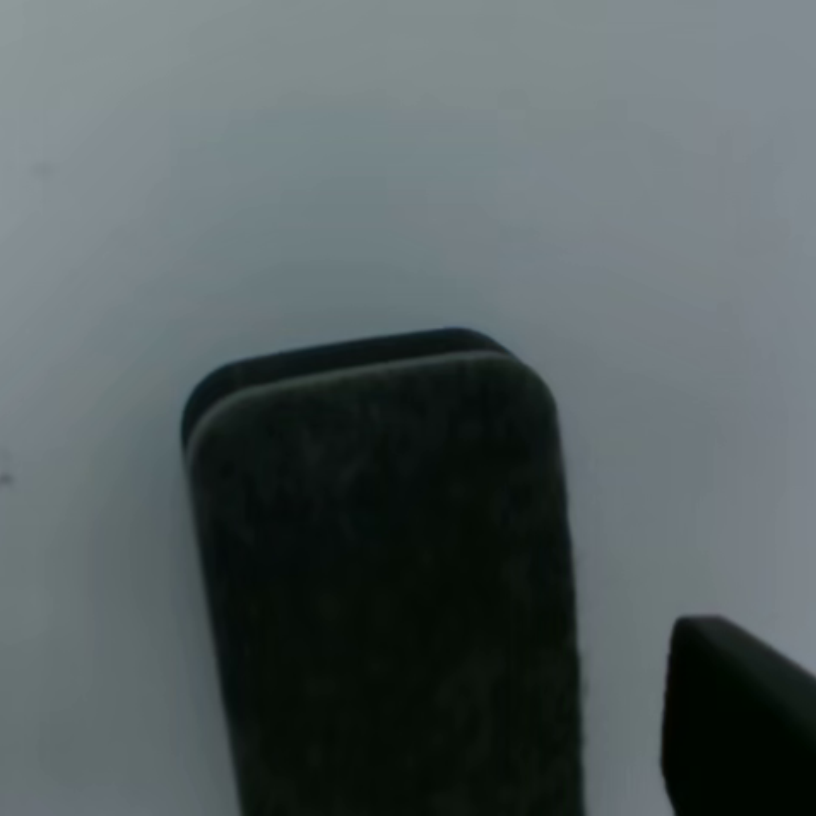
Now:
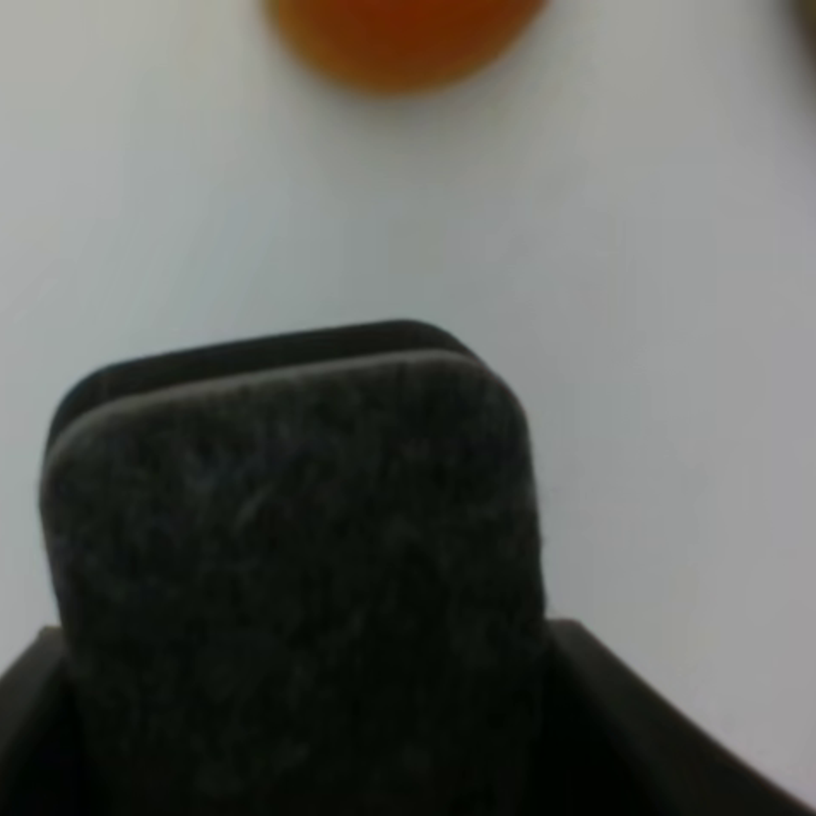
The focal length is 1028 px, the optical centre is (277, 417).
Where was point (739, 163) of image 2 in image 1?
out of view
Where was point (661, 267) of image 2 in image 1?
out of view
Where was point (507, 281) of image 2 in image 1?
out of view
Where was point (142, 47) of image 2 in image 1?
out of view
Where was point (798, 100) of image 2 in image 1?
out of view
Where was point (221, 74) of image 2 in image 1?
out of view
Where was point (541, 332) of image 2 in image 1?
out of view
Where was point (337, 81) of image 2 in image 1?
out of view
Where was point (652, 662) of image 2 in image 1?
out of view
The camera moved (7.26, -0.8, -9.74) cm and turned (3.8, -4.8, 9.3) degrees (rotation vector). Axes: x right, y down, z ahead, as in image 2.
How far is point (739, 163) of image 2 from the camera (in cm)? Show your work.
Same point in image 1: out of view, so can't triangulate
Depth ~ 24.5 cm
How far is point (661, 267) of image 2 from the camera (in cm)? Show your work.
Same point in image 1: out of view, so can't triangulate
Depth ~ 25.0 cm
